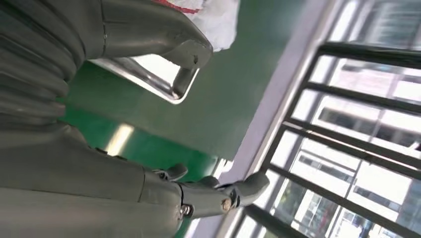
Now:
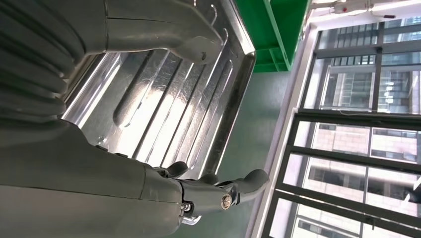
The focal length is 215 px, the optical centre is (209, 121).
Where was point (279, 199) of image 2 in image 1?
[286, 131]
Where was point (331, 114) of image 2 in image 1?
[359, 50]
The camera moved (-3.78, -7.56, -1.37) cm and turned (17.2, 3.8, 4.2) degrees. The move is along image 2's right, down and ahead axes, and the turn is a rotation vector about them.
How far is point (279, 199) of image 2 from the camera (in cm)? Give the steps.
In image 1: (286, 131)
Lens distortion: small
With the camera's turn undone = (286, 131) rotated by (-17.2, -3.8, -4.2) degrees = (277, 192)
Shift in y = 192 − 199 = -7 px, too small to triangulate
Estimated depth ≈ 256.9 cm
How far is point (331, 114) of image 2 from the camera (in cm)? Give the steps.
In image 1: (359, 50)
Lens distortion: small
With the camera's turn undone = (359, 50) rotated by (-17.2, -3.8, -4.2) degrees = (328, 109)
Shift in y = 109 − 114 = -5 px, too small to triangulate
Estimated depth ≈ 266.7 cm
